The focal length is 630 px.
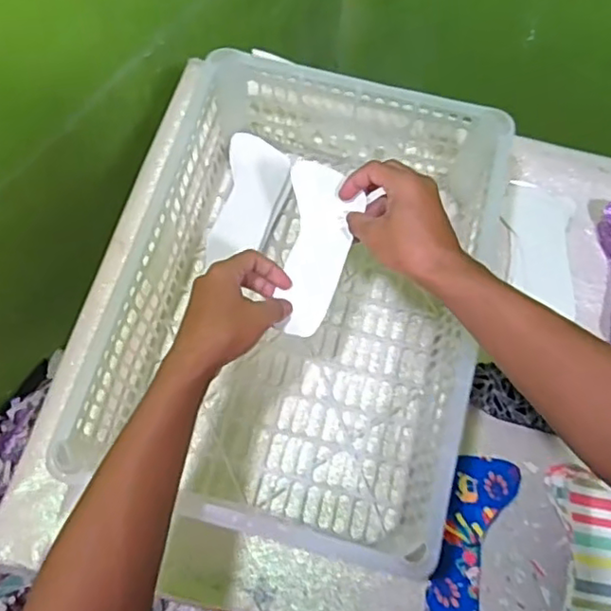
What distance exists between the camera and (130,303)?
1.865 feet

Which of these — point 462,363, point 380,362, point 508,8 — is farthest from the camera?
point 508,8

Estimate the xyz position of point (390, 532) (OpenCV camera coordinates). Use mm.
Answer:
(82, 219, 610)

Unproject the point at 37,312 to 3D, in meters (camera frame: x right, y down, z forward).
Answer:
(-0.464, 0.011, 1.080)

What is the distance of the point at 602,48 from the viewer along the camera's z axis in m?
1.15

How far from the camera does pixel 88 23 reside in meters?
0.81

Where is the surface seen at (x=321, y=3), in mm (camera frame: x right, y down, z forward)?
(35, -663, 1361)

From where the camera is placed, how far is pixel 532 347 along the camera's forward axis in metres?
0.44

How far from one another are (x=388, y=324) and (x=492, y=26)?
786mm

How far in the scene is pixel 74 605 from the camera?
0.35 metres

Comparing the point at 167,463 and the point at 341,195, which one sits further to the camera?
the point at 341,195

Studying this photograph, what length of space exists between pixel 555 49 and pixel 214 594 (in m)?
1.10

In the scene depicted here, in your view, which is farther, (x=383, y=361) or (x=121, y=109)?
(x=121, y=109)

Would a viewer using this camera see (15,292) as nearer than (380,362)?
No

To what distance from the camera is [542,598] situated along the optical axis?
600 millimetres

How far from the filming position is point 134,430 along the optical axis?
0.42 metres

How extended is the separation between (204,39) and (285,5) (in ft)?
0.80

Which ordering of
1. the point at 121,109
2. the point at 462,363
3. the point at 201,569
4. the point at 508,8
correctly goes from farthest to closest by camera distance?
the point at 508,8, the point at 121,109, the point at 201,569, the point at 462,363

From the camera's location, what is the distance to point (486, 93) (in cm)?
129.0

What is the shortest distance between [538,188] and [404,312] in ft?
0.76

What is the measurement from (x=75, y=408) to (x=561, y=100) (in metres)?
1.13

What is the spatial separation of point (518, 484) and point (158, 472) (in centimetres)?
38.4

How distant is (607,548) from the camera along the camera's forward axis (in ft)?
1.92
